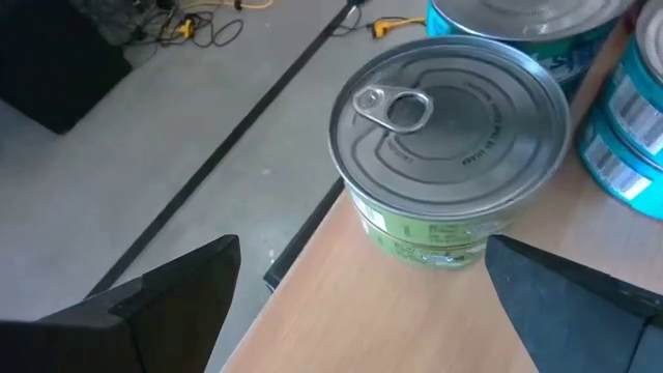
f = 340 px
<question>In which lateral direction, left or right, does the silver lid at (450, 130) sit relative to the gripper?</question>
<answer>I'd say right.</answer>
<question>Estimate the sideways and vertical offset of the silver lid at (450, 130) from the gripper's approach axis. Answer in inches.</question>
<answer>Go 1.2 in right and 1.4 in up.</answer>
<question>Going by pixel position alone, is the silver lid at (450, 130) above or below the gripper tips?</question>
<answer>In the photo, the silver lid at (450, 130) is above the gripper tips.</answer>
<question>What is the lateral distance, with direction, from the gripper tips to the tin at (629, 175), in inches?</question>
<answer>Estimate: 4.6 in right.</answer>
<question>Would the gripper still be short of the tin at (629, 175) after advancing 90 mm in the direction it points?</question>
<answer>no</answer>
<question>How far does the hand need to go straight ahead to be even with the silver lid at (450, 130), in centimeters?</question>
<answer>2.4 cm from the fingertips.</answer>
